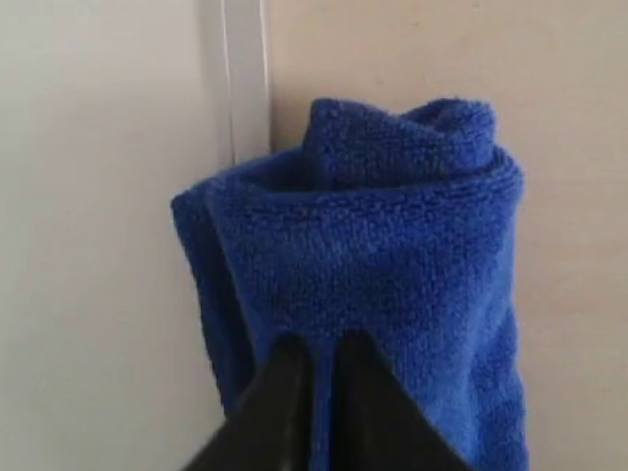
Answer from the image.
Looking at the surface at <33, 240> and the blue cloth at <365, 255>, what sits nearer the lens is the blue cloth at <365, 255>.
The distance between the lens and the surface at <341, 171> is 14.1 cm.
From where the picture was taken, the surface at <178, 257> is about 19.2 cm away.
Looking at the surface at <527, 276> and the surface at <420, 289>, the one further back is the surface at <527, 276>.
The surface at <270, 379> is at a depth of 9.9 cm.
